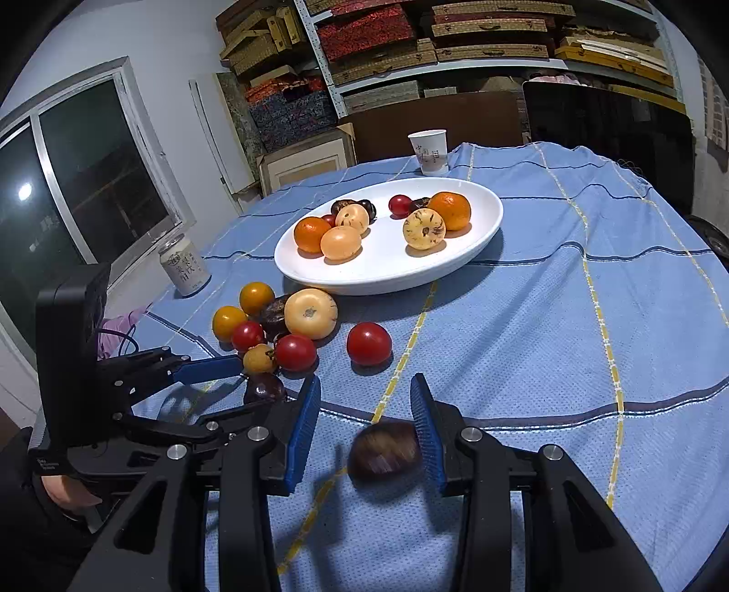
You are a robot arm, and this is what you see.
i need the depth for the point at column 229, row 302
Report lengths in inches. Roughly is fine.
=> 13 in
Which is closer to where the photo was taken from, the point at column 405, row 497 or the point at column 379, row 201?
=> the point at column 405, row 497
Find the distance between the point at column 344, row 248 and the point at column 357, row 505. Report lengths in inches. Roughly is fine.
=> 9 in
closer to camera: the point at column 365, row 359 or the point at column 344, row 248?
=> the point at column 365, row 359
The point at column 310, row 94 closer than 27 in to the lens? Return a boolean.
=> false
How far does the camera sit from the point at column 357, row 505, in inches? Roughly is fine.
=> 5 in
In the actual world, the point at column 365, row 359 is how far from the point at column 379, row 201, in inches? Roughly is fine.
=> 11 in
